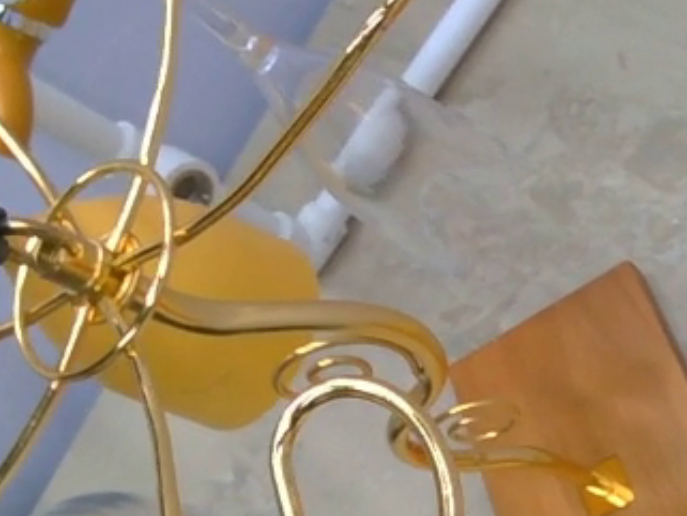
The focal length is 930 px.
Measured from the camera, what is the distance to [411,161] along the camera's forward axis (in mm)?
624

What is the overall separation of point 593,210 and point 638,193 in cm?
2.8

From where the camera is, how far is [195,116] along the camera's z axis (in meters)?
0.753

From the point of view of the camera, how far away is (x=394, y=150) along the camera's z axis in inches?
24.93

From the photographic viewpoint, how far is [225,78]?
75.5cm

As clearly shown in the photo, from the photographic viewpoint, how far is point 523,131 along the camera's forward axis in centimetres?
58.5

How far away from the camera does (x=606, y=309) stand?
47.6cm

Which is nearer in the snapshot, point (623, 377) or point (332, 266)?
point (623, 377)

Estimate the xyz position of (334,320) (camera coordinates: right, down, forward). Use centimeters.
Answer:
(-0.2, 1.8, 27.3)

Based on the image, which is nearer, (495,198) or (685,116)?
(685,116)

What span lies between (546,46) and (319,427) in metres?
0.283

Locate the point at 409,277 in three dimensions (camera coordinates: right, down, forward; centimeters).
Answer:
(4.3, 1.3, 59.7)

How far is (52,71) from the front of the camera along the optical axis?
68.5 centimetres

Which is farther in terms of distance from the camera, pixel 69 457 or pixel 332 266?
pixel 69 457

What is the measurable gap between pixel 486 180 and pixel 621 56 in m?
0.109

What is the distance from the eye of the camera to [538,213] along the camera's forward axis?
1.813ft

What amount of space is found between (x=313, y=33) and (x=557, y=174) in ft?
0.964

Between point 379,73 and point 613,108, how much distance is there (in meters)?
0.187

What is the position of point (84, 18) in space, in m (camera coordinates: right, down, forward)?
(-0.178, -0.165, 0.686)

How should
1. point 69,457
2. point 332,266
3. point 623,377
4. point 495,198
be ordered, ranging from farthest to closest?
point 69,457, point 332,266, point 495,198, point 623,377

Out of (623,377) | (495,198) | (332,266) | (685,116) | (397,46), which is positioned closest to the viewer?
(623,377)

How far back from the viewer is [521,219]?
55.8 cm

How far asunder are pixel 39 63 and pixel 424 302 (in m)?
0.320
